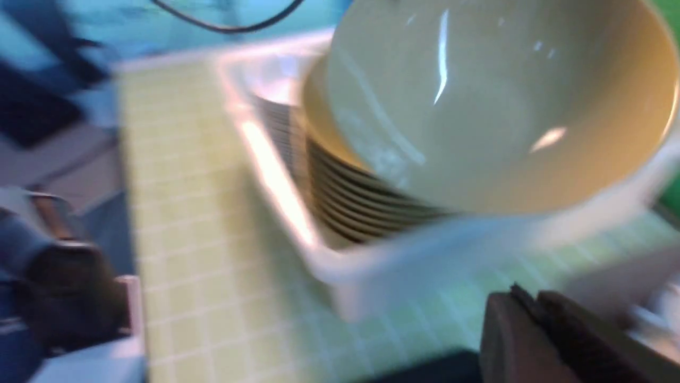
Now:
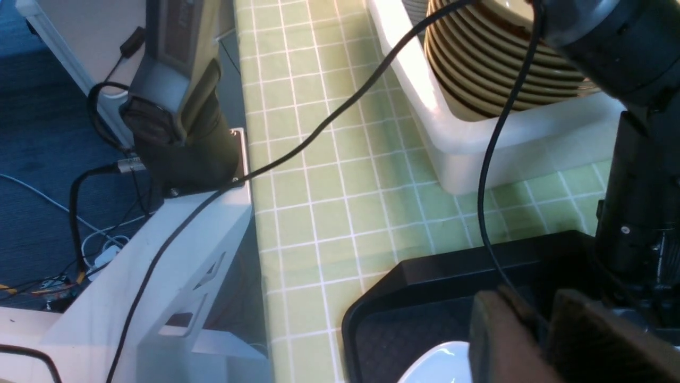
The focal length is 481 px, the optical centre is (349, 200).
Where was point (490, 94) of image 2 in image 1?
[361, 225]
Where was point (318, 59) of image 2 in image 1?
[212, 204]
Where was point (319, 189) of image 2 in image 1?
[216, 331]
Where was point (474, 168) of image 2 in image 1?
[361, 294]
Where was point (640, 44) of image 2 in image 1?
moved
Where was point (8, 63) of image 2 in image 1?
out of view
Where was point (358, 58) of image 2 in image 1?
[249, 200]
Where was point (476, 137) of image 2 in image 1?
[353, 266]
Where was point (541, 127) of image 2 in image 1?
[411, 252]
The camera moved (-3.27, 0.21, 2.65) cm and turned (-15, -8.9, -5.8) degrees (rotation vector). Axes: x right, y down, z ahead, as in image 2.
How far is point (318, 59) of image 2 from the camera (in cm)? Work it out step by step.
Same point in image 1: (212, 204)
Lens distortion: small
Without the rotation = (212, 204) rotated by (15, 8.9, 5.8) degrees = (294, 67)
Disparity in x = 294 - 318 = -24 px
Pixels from centre = 294 - 349 = -55 px
Depth = (focal length * move right - pixels from centre * move ahead) / disparity = (481 * (-3.27) - (-55) * 2.65) / (-24) = (-1572.87 - (-145.75)) / (-24) = -1427.12 / (-24) = 59.5 cm
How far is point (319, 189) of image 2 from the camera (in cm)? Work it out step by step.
Same point in image 1: (216, 331)
Lens distortion: small
Without the rotation = (216, 331) rotated by (15, 8.9, 5.8) degrees = (291, 191)
Disparity in x = 291 - 319 = -28 px
Pixels from centre = 291 - 349 = -58 px
Depth = (focal length * move right - pixels from centre * move ahead) / disparity = (481 * (-3.27) - (-58) * 2.65) / (-28) = (-1572.87 - (-153.7)) / (-28) = -1419.17 / (-28) = 50.7 cm
